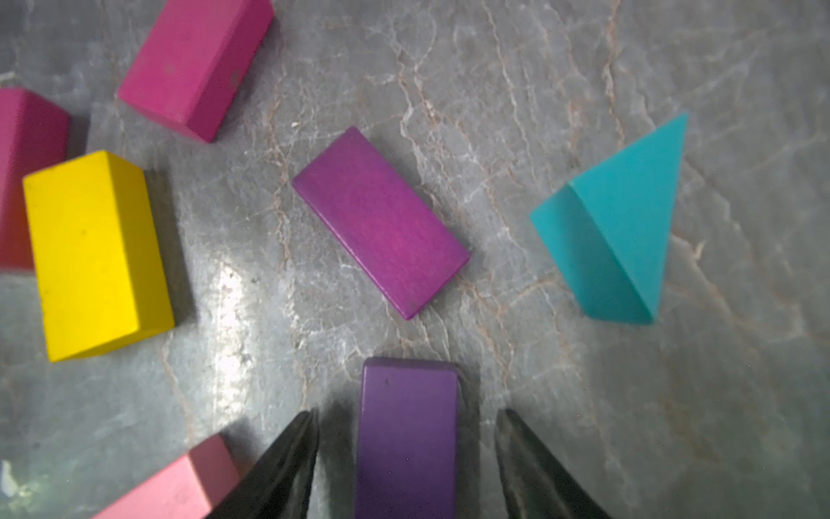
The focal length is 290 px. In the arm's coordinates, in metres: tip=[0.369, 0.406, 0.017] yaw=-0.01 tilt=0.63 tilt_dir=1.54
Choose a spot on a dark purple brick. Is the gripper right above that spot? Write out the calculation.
Dark purple brick: pixel (408, 440)
Spot straight below the gripper: (408, 424)
Gap right in the picture: about 0.000 m
Gap up in the picture: about -0.001 m
Picture right, in the arm's axes = (cos(yaw), sin(yaw)) = (cos(-0.01), sin(-0.01)) = (1.000, -0.010)
Picture up, in the arm's axes = (-sin(yaw), cos(yaw)) = (0.010, 1.000)
Move = gap right * picture right + gap up * picture up = 0.000 * (1.000, -0.010) + (-0.001) * (0.010, 1.000) = (0.000, -0.001) m
Target = tip + move = (0.369, 0.406) + (0.000, -0.001) = (0.369, 0.405) m
Length of the move = sqrt(0.000^2 + (-0.001)^2) = 0.001 m
Lined up (within 0.02 m)? 0.001 < 0.02, so yes
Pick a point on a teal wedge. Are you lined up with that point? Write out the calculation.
Teal wedge: pixel (620, 224)
Spot straight below the gripper: (408, 424)
Gap right in the picture: about 0.056 m
Gap up in the picture: about 0.056 m
Picture right, in the arm's axes = (cos(yaw), sin(yaw)) = (cos(-0.01), sin(-0.01)) = (1.000, -0.010)
Picture up, in the arm's axes = (-sin(yaw), cos(yaw)) = (0.010, 1.000)
Move = gap right * picture right + gap up * picture up = 0.056 * (1.000, -0.010) + 0.056 * (0.010, 1.000) = (0.057, 0.055) m
Target = tip + move = (0.369, 0.406) + (0.057, 0.055) = (0.426, 0.461) m
Length of the move = sqrt(0.057^2 + 0.055^2) = 0.079 m
Lined up (within 0.02 m)? 0.079 >= 0.02, so no
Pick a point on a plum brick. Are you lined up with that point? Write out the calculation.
Plum brick: pixel (381, 220)
Spot straight below the gripper: (408, 424)
Gap right in the picture: about -0.010 m
Gap up in the picture: about 0.062 m
Picture right, in the arm's axes = (cos(yaw), sin(yaw)) = (cos(-0.01), sin(-0.01)) = (1.000, -0.010)
Picture up, in the arm's axes = (-sin(yaw), cos(yaw)) = (0.010, 1.000)
Move = gap right * picture right + gap up * picture up = -0.010 * (1.000, -0.010) + 0.062 * (0.010, 1.000) = (-0.009, 0.062) m
Target = tip + move = (0.369, 0.406) + (-0.009, 0.062) = (0.360, 0.468) m
Length of the move = sqrt((-0.009)^2 + 0.062^2) = 0.063 m
Lined up (within 0.02 m)? 0.063 >= 0.02, so no
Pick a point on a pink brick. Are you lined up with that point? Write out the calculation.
Pink brick: pixel (180, 485)
Spot straight below the gripper: (408, 424)
Gap right in the picture: about -0.067 m
Gap up in the picture: about -0.013 m
Picture right, in the arm's axes = (cos(yaw), sin(yaw)) = (cos(-0.01), sin(-0.01)) = (1.000, -0.010)
Picture up, in the arm's axes = (-sin(yaw), cos(yaw)) = (0.010, 1.000)
Move = gap right * picture right + gap up * picture up = -0.067 * (1.000, -0.010) + (-0.013) * (0.010, 1.000) = (-0.067, -0.012) m
Target = tip + move = (0.369, 0.406) + (-0.067, -0.012) = (0.302, 0.394) m
Length of the move = sqrt((-0.067)^2 + (-0.012)^2) = 0.068 m
Lined up (within 0.02 m)? 0.068 >= 0.02, so no
